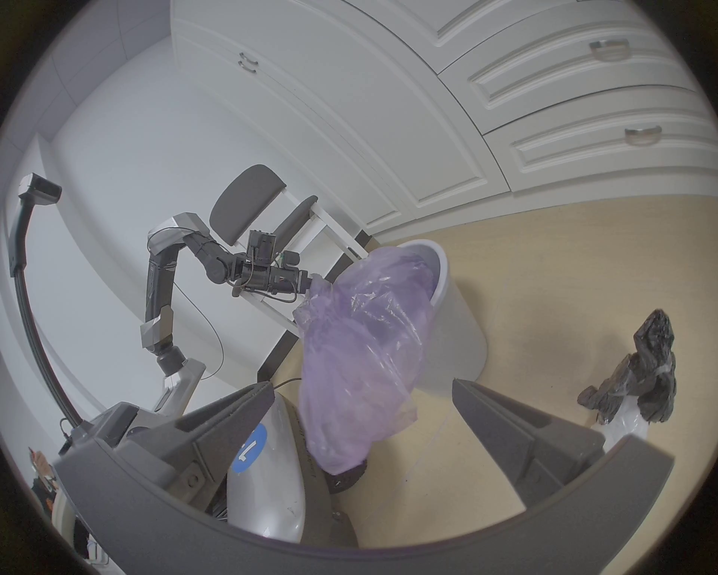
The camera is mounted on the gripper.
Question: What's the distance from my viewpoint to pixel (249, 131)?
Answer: Approximately 83.4 cm.

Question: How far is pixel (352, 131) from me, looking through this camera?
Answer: Approximately 57.1 cm.

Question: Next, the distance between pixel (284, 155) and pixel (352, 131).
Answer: Approximately 53.5 cm.

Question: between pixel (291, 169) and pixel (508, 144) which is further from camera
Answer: Pixel (291, 169).

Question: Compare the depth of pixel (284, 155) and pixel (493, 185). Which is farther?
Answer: Pixel (284, 155).

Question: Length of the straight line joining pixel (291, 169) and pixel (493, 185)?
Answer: Approximately 101.4 cm.

